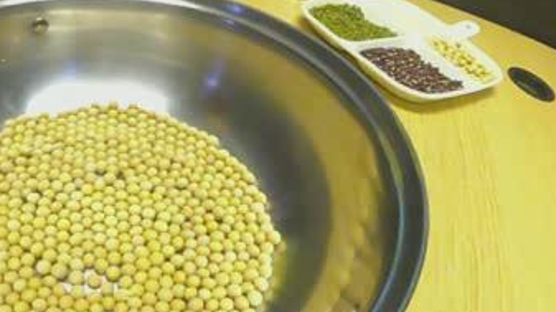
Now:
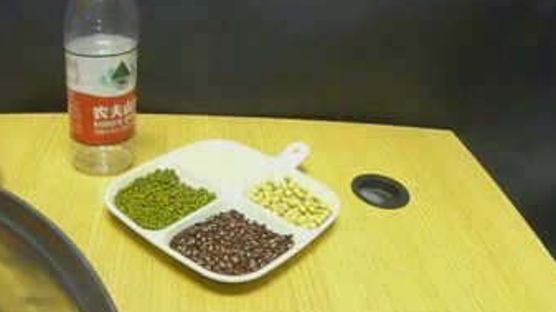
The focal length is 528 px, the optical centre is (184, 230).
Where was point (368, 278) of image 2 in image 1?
[517, 140]
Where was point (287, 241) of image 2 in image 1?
[457, 84]
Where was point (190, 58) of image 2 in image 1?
out of view
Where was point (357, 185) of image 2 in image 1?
[512, 73]
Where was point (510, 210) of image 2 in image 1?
out of view
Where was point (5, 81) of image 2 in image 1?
out of view
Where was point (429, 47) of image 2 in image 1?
out of view
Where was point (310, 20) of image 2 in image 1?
out of view
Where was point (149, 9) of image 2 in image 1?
out of view
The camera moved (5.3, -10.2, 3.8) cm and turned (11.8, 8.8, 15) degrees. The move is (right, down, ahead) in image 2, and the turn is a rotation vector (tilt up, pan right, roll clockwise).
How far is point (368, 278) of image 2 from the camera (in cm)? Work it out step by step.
Match in image 1: (517, 140)
Lens distortion: too large to triangulate
Estimated depth ≈ 36.9 cm
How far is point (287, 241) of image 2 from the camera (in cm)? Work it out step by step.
Match in image 1: (457, 84)
Lens distortion: too large to triangulate
Estimated depth ≈ 38.2 cm
